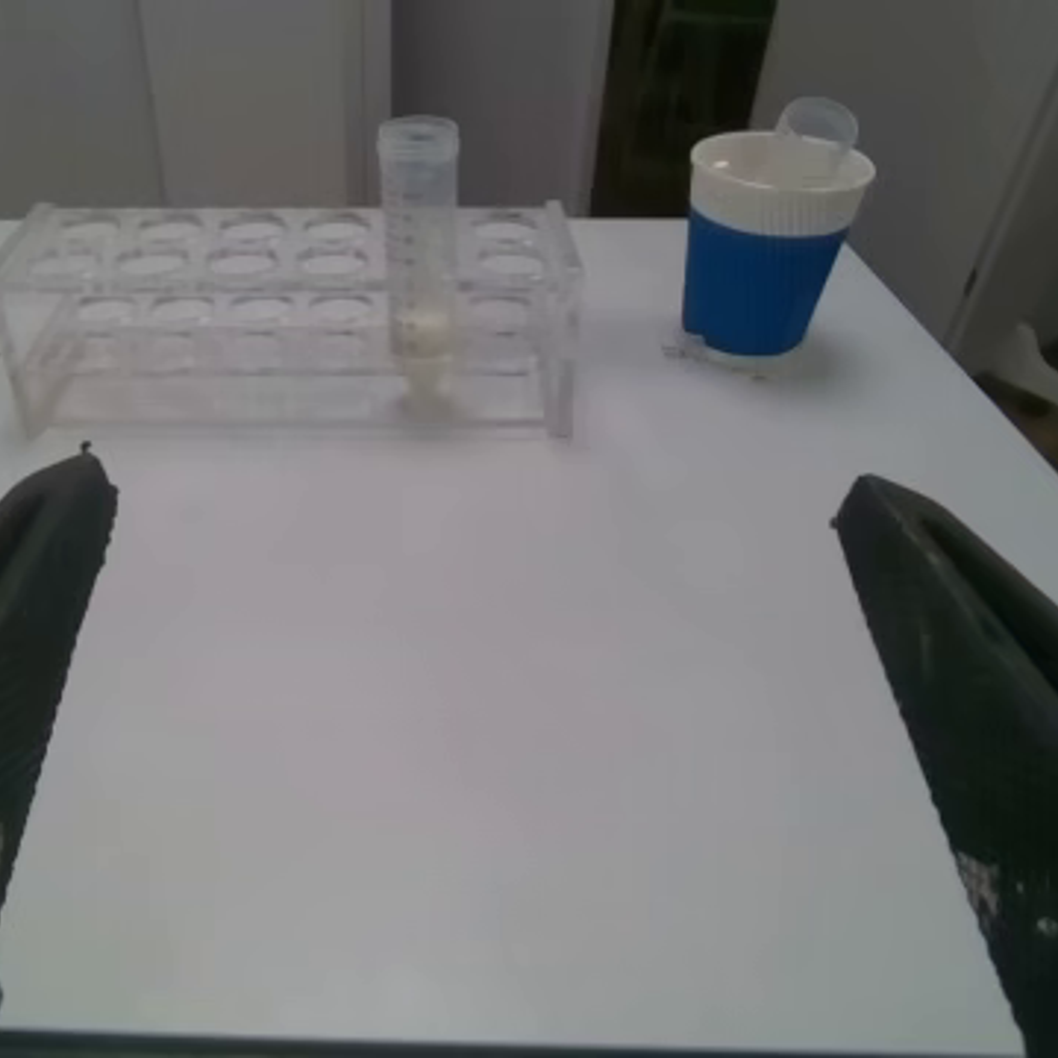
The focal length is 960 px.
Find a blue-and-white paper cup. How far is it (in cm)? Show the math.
Position in the image: (777, 180)
Opposite edges: (771, 355), (785, 115)
Size in pixels = √((785 − 771)² + (355 − 115)²) = 240 px
True size ≈ 11.4 cm
Distance = focal length × true size / size in pixels = 960 × 11.4 / 240 = 45.6 cm
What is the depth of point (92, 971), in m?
0.234
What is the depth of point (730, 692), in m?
0.300
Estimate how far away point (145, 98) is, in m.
1.283
